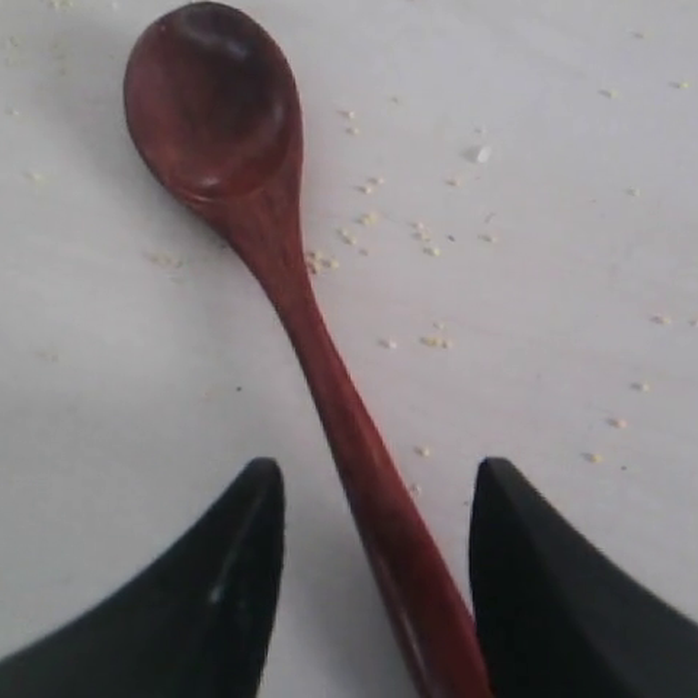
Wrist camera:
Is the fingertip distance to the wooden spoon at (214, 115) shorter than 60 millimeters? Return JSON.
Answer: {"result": false}
